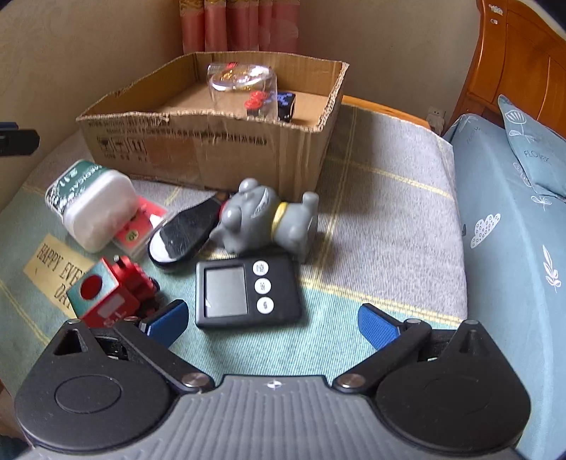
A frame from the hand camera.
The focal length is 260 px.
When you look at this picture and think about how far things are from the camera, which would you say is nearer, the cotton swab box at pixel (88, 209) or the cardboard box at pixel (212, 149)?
The cotton swab box is in front.
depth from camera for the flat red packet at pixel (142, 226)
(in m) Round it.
It's about 0.20 m away.
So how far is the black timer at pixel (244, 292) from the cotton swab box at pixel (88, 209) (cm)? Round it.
That's roughly 13 cm.
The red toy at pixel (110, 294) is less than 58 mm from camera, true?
no
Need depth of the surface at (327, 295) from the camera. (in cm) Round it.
Looks like 18 cm.
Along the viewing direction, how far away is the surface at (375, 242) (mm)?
Roughly 209 mm from the viewpoint.
